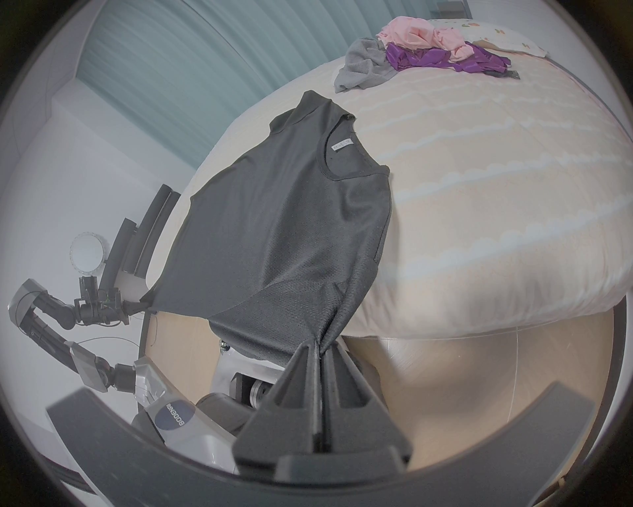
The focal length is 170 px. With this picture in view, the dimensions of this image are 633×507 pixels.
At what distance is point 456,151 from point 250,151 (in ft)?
1.524

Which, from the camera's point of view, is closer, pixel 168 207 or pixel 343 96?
pixel 343 96

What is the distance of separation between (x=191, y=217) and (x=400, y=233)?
58.6 centimetres

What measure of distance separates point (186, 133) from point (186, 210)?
1.990 m

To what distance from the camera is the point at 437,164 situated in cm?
15.1

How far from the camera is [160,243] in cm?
65.5

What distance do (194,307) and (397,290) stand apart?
33.5cm

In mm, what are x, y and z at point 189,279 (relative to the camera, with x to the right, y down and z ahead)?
(-283, 58, 322)

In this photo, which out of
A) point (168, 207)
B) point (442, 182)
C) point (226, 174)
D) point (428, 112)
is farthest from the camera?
point (168, 207)

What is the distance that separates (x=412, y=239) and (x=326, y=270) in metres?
0.083

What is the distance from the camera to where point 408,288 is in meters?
0.130

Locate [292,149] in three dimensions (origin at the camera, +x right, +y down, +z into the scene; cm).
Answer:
(-4.6, -19.5, 29.2)

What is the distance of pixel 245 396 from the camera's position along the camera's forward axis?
1.199 ft

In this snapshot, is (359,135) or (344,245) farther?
(359,135)

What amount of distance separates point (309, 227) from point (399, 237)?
0.097 meters

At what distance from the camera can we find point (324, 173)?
0.703ft

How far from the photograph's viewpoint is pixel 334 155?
22.2cm

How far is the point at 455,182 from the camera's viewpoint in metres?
0.135

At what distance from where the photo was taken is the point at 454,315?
112 millimetres

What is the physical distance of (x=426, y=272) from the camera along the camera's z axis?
4.95 inches

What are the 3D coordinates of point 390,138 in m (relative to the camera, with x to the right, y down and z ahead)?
(0.102, -0.158, 0.200)

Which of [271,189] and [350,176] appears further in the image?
[271,189]

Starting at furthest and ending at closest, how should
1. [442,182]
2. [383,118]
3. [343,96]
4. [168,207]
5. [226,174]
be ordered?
[168,207] → [226,174] → [343,96] → [383,118] → [442,182]
